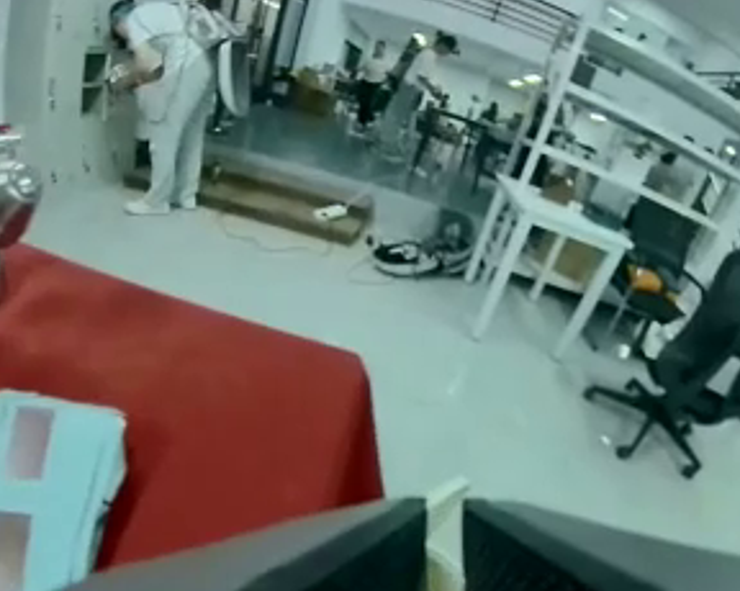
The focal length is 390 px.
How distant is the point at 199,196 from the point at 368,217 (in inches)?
49.10

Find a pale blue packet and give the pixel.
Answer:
(19, 494)

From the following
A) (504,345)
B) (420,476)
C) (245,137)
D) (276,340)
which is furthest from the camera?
(245,137)

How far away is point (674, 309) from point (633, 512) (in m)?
1.39

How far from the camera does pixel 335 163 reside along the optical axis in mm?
3441

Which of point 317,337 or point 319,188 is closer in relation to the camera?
point 317,337

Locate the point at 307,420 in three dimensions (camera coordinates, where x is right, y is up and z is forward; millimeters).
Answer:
(-53, -102, 311)

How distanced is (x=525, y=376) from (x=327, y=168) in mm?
2330

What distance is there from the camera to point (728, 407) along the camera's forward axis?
108.5cm

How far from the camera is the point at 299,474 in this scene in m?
0.27

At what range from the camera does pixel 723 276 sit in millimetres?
998

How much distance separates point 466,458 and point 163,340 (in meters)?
1.19

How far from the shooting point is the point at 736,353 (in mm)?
1027

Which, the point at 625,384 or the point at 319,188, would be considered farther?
the point at 319,188

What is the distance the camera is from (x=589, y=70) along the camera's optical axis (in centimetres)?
201.1

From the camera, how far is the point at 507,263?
68.55 inches

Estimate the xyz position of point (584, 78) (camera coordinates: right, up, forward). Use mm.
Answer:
(1314, 1410, 2038)

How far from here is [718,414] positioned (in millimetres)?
1113
